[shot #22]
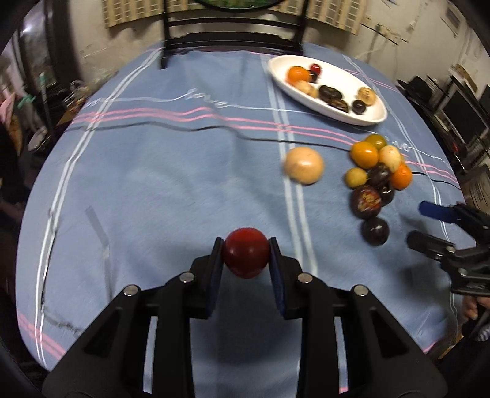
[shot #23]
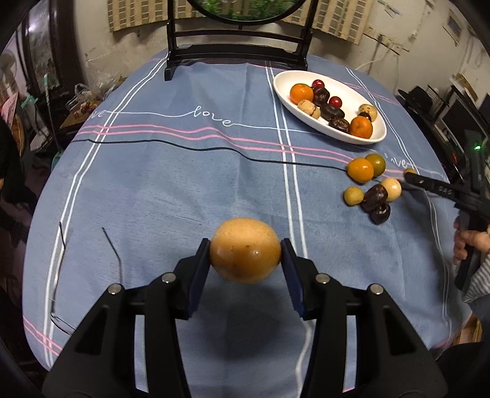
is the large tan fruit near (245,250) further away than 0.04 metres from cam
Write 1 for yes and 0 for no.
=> 1
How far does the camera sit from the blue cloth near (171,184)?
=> approx. 0.211 metres
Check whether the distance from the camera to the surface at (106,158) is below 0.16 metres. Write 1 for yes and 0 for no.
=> 0
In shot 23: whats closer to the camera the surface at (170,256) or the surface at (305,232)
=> the surface at (170,256)
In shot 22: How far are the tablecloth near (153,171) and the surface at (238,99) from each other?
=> approx. 0.174 metres
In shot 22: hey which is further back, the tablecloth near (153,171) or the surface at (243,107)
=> the surface at (243,107)
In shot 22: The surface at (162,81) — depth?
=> approx. 0.289 metres
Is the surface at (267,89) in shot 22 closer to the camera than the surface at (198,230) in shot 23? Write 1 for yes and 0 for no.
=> 0
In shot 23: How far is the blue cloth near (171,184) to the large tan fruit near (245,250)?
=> approx. 0.145 metres
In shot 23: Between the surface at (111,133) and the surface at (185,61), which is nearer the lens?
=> the surface at (111,133)
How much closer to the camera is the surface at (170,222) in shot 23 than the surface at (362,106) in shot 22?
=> 0.086 metres
